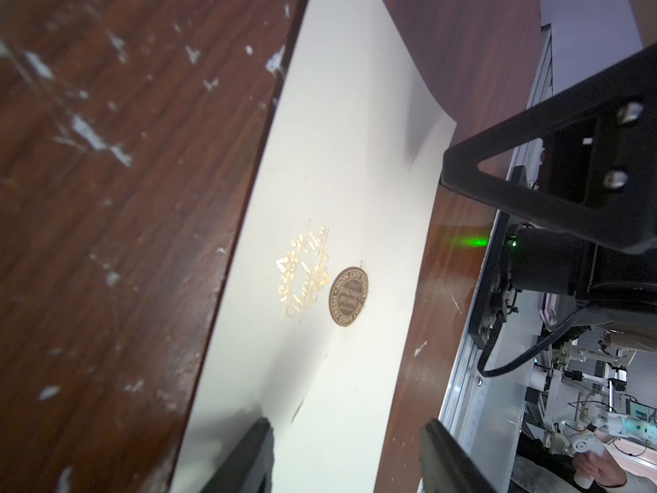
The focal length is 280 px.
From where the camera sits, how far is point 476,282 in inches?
9.96

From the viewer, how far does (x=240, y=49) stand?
83mm

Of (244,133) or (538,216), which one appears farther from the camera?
(538,216)

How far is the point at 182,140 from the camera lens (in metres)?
0.07

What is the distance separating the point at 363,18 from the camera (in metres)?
0.11

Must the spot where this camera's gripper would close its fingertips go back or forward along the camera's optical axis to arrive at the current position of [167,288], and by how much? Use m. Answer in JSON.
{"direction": "back", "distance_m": 0.018}

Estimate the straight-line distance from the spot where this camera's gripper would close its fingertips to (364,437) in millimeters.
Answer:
62

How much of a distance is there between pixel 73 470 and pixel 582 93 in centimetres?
19.0

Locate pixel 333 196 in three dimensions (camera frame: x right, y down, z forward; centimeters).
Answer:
(0.3, -1.7, 11.0)

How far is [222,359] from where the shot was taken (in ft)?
0.28

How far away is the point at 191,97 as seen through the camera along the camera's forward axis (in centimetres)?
7.6

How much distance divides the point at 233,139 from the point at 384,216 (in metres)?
0.08

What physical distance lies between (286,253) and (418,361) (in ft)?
0.42

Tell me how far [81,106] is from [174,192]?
0.071ft

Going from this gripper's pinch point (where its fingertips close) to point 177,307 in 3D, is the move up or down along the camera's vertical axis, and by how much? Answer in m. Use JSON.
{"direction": "up", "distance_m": 0.041}

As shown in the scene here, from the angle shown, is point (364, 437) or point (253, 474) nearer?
point (253, 474)

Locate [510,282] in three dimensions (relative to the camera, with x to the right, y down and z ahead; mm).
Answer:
(194, 37, 281)

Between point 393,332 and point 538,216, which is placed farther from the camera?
point 393,332

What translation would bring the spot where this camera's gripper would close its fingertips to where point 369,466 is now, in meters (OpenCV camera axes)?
(0.017, 0.058, 0.054)

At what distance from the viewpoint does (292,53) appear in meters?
0.09

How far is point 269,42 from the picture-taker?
0.09 metres

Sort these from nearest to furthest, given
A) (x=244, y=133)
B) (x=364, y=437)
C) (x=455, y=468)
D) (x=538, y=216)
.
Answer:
1. (x=455, y=468)
2. (x=244, y=133)
3. (x=538, y=216)
4. (x=364, y=437)

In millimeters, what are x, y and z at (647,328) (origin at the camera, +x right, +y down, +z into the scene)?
(266, 63, 209)

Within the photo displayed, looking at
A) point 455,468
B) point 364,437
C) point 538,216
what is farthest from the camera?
point 364,437

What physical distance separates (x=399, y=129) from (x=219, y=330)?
0.378ft

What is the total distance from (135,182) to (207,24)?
43mm

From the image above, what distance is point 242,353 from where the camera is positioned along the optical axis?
88mm
